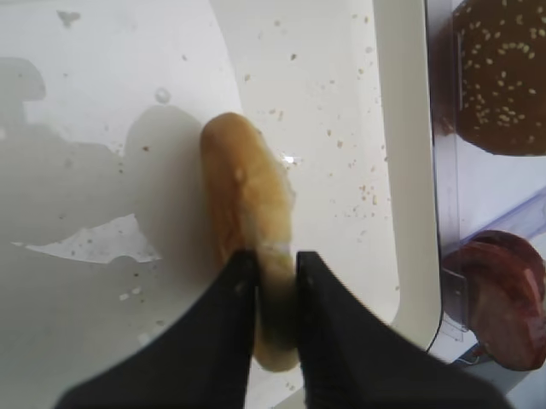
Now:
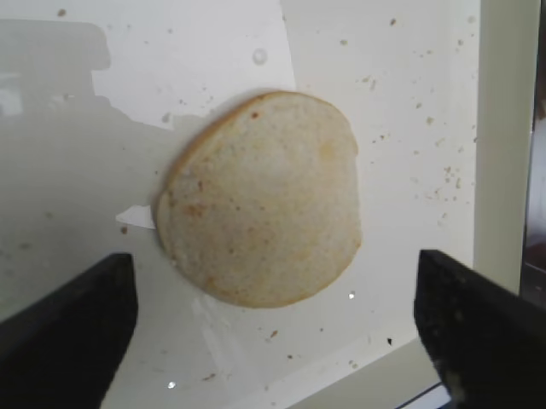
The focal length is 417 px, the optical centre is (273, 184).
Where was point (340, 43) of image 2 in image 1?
[244, 79]
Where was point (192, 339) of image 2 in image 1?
hidden
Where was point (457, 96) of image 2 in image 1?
[364, 120]
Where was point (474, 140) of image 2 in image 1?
[385, 159]
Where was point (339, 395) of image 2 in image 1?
out of view
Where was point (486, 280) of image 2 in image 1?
on the gripper
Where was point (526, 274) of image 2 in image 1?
[445, 280]
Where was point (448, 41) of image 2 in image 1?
[349, 70]
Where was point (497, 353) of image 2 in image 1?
on the gripper
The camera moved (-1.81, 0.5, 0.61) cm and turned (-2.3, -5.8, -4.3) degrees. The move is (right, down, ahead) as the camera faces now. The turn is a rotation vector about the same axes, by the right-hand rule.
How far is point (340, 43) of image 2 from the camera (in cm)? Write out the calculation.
Match in image 1: (244, 79)
Lens distortion: small
With the camera's turn undone = (244, 79) rotated by (2.3, 5.8, 4.3) degrees = (295, 61)
Disparity in x = 295 - 340 = -45 px
Pixels from centre = 295 - 273 = 22 px
Depth = (focal length * move right - pixels from centre * move ahead) / disparity = (417 * (-1.81) - 22 * 0.61) / (-45) = (-754.77 - 13.42) / (-45) = -768.19 / (-45) = 17.1 cm
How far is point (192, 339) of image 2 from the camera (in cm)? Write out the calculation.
Match in image 1: hidden, so can't triangulate
Depth ≈ 17.8 cm
